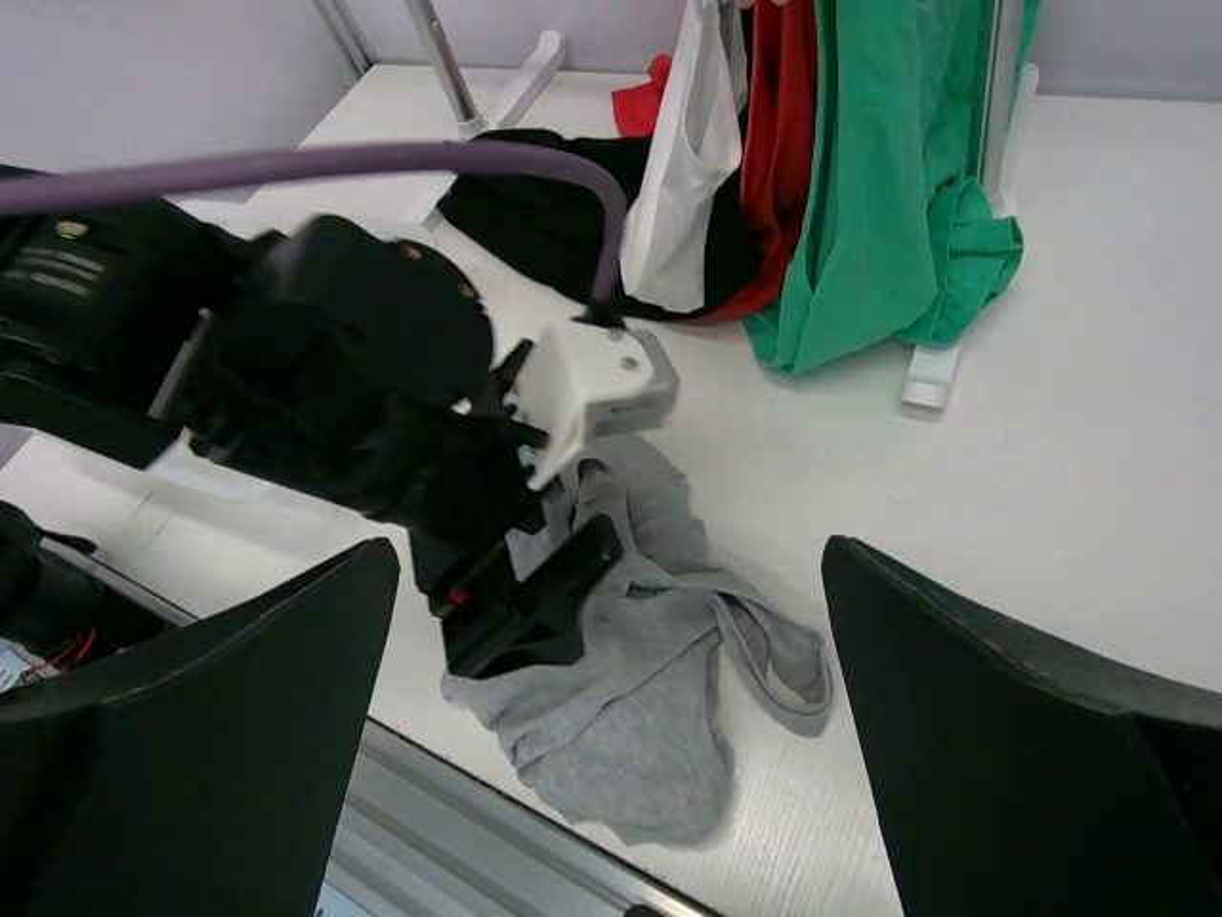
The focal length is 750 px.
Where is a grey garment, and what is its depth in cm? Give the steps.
Pixel: (613, 736)
Endpoints: (516, 765), (724, 572)
Span in the image = sqrt((724 - 516)**2 + (765 - 572)**2) = 284 px
Real span ~ 16.8 cm
Depth = focal length * real span / span in the image = 750 * 16.8 / 284 = 44.4 cm
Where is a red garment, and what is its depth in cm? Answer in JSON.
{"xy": [638, 104], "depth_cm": 78.2}
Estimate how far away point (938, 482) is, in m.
0.492
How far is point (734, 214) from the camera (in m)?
0.483
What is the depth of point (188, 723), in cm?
7.9
